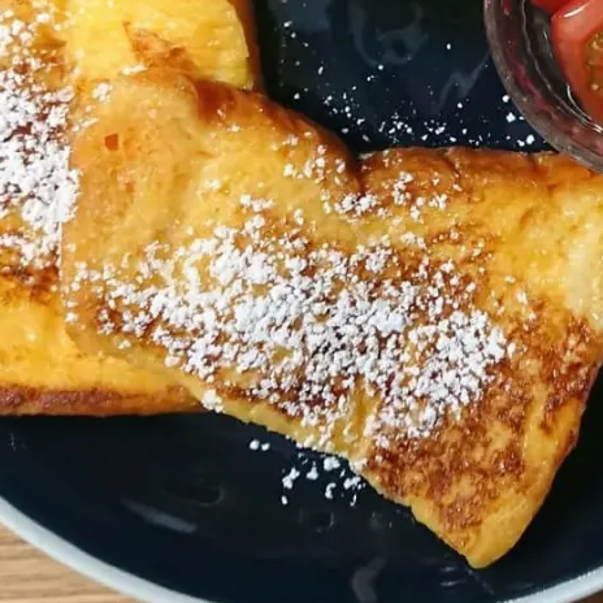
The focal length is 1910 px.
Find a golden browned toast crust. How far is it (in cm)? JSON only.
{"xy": [364, 281], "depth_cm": 39.6}
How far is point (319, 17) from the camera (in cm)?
41.4
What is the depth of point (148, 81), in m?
0.39
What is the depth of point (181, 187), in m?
0.39
